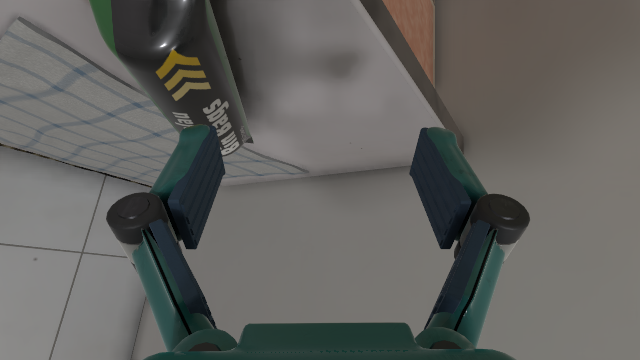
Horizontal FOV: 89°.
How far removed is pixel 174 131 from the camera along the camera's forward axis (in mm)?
350

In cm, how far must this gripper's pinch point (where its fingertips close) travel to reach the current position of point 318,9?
8.8

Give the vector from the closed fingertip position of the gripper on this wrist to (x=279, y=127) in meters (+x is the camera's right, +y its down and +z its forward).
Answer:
(-0.039, -0.042, 0.181)

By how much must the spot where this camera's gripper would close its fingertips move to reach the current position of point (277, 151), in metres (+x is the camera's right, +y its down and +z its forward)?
(-0.049, -0.024, 0.245)

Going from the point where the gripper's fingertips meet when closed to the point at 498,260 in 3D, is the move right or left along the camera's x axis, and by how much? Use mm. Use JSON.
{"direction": "right", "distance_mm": 52}

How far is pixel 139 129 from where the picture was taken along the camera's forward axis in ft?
1.164

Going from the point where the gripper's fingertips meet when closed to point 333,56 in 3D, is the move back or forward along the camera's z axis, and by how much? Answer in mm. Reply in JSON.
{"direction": "forward", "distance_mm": 71}

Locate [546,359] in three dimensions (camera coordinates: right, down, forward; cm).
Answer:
(18.3, 14.5, 26.3)

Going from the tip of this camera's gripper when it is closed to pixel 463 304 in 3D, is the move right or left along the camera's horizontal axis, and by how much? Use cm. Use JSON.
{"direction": "right", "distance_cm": 3.5}

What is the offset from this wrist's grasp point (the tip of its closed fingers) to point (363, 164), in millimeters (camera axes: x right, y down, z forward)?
(53, -9, 257)

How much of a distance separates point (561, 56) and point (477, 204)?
0.321 metres

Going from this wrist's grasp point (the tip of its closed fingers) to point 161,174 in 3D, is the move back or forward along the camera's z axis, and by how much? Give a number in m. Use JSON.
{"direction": "back", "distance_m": 0.028}

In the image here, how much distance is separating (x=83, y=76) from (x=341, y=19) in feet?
0.710

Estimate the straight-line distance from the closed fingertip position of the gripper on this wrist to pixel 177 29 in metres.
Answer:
0.083

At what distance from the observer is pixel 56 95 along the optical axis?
0.297 m

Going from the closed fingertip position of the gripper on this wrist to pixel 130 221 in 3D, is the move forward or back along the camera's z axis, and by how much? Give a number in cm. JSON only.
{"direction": "back", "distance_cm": 4.6}

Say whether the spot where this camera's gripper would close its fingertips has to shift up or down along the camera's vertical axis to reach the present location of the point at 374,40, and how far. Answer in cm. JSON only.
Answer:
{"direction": "up", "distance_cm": 7.2}

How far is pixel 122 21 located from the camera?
0.139 metres

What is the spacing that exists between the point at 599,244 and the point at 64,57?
43.7 cm

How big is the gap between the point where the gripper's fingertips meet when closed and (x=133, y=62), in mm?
93
